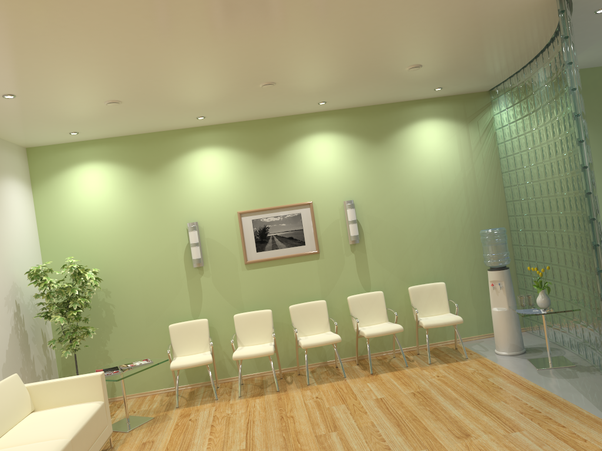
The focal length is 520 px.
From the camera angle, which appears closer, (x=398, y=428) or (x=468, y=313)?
(x=398, y=428)

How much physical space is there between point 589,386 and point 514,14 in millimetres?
3430

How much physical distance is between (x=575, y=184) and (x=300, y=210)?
3241 millimetres

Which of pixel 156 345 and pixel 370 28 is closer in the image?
pixel 370 28

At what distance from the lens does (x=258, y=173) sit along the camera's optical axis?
6.87 meters

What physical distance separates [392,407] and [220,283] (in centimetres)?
278

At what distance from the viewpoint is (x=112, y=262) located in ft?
21.9

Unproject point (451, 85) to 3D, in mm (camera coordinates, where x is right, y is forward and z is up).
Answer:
(1882, 6531, 1756)

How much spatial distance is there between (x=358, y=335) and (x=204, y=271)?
87.3 inches

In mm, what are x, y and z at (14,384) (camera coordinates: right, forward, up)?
(-2597, 4733, -1449)

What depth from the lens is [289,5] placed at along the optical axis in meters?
3.52

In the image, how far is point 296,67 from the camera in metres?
4.88

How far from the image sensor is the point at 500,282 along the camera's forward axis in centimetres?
622

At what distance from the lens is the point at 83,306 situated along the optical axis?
6082 millimetres

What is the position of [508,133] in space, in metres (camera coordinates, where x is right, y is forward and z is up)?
(2.72, 6.83, 1.21)

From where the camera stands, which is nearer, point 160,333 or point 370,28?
point 370,28

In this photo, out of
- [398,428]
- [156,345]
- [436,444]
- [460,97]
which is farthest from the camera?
[460,97]

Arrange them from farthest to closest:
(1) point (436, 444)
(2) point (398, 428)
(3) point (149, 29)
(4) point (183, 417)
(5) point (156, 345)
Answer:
(5) point (156, 345)
(4) point (183, 417)
(2) point (398, 428)
(1) point (436, 444)
(3) point (149, 29)

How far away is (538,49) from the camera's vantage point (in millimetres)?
5472

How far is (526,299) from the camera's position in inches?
233

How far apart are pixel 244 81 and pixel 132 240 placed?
2.78 meters

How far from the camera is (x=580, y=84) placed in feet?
13.5

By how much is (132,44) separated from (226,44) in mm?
703
